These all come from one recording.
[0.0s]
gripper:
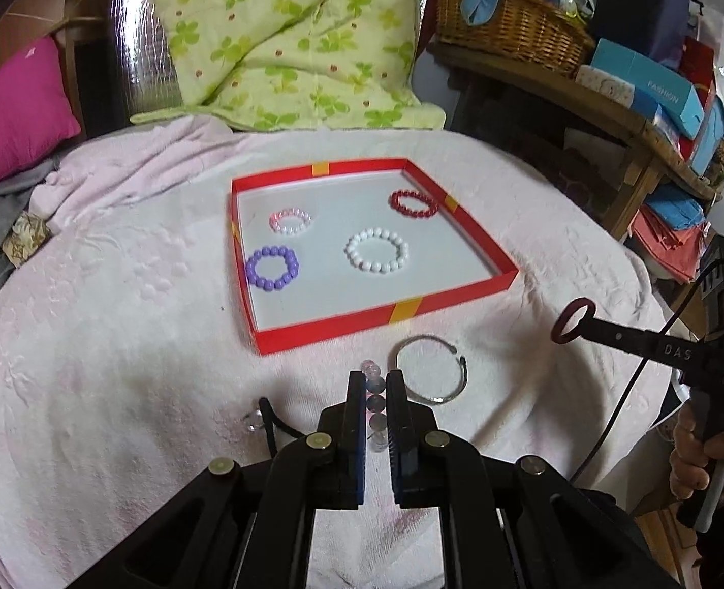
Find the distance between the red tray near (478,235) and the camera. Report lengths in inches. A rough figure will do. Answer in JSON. {"value_in": 14}
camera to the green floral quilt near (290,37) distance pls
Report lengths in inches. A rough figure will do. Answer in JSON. {"value_in": 25}
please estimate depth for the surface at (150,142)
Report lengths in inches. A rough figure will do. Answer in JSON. {"value_in": 17}
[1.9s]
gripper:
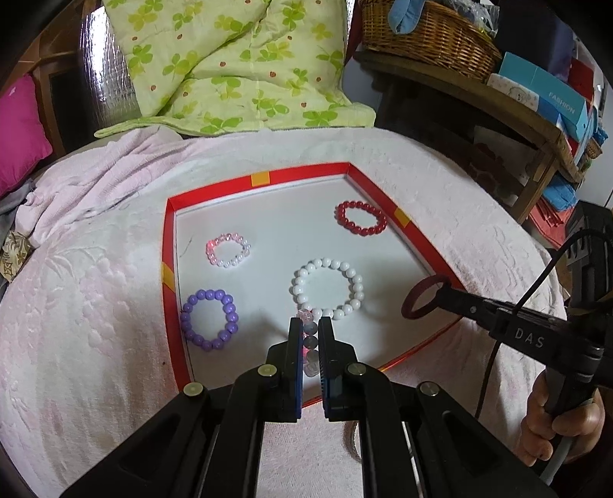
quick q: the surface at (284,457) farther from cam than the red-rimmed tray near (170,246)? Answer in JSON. {"value": false}
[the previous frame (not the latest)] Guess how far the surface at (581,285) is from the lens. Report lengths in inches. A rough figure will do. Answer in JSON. {"value_in": 14}
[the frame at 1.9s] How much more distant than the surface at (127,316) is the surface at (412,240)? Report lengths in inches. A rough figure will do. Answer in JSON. {"value_in": 3}
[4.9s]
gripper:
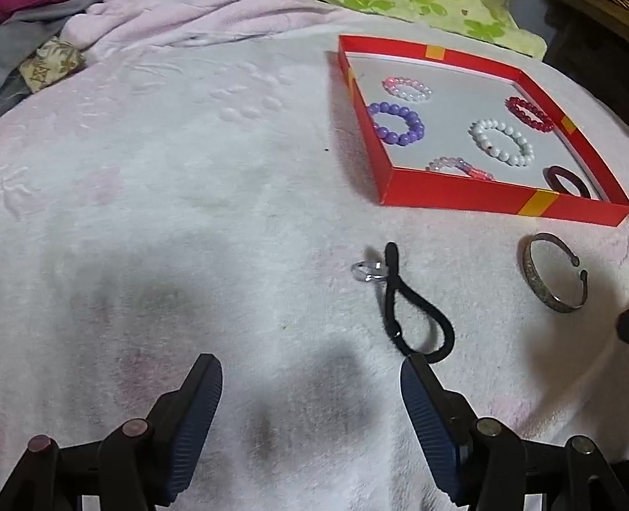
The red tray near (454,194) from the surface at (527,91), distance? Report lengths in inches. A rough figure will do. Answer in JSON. {"value_in": 12}
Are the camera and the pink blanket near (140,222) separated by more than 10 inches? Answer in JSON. {"value": false}
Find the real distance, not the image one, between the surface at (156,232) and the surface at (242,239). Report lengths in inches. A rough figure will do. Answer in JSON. {"value_in": 2}
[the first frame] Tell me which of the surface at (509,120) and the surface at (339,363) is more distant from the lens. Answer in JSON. {"value": "surface at (509,120)"}
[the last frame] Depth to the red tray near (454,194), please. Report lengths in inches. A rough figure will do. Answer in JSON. {"value_in": 8}
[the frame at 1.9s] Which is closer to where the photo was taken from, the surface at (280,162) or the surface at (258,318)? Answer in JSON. {"value": "surface at (258,318)"}
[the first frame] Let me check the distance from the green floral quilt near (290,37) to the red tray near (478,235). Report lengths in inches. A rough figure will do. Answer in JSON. {"value_in": 31}
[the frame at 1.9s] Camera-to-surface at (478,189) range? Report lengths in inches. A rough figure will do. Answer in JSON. {"value_in": 17}
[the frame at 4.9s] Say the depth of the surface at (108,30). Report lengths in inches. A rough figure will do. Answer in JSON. {"value_in": 16}
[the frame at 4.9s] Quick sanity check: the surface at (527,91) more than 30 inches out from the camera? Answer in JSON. {"value": false}
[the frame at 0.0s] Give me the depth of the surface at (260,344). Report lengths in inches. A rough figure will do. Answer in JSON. {"value_in": 9}
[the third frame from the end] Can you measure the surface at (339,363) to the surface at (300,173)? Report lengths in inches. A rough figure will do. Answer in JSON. {"value_in": 11}
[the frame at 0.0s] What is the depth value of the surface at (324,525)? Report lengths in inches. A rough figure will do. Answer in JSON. {"value_in": 6}
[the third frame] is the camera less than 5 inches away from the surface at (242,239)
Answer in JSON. {"value": false}
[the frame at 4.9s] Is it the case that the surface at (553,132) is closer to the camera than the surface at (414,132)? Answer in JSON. {"value": false}
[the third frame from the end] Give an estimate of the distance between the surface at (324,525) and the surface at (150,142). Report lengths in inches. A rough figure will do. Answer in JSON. {"value_in": 25}
